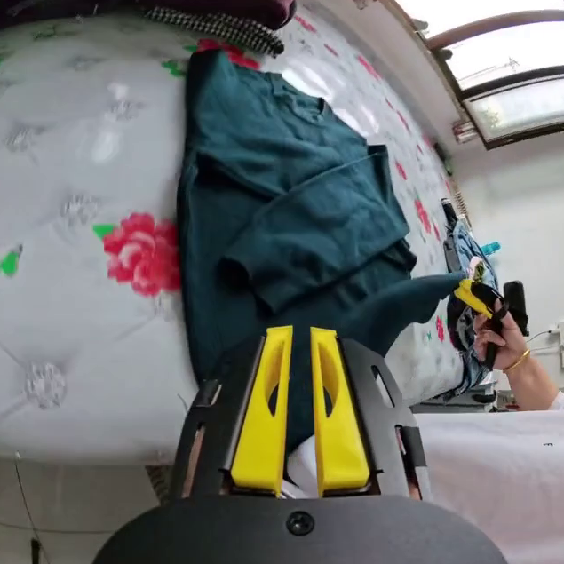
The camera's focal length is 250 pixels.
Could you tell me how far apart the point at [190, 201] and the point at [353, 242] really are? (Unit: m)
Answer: That's roughly 0.249 meters.
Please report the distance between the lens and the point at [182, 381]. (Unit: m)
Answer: Roughly 0.203 meters.
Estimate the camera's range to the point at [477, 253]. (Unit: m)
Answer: 0.938 meters.
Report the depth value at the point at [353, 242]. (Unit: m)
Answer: Depth: 0.387 meters.
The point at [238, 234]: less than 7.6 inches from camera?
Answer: No
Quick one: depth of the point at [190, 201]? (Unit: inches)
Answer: About 9.7 inches from the camera.
